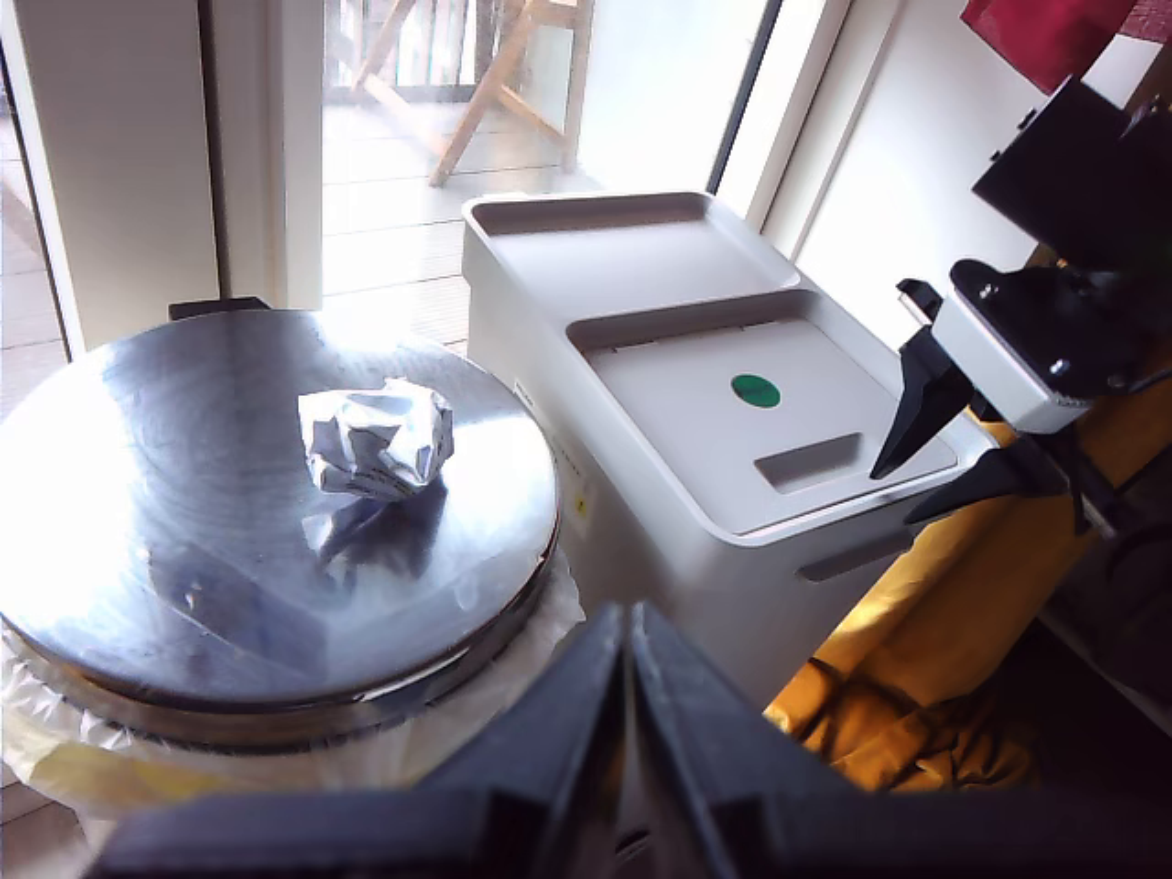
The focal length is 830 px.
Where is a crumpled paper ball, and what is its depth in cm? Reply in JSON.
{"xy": [376, 438], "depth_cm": 40.7}
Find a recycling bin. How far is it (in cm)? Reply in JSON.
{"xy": [641, 531], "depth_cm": 50.3}
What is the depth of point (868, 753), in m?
1.109
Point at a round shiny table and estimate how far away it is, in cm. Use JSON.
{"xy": [167, 552], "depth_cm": 37.9}
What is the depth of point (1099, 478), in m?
0.414
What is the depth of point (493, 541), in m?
0.428
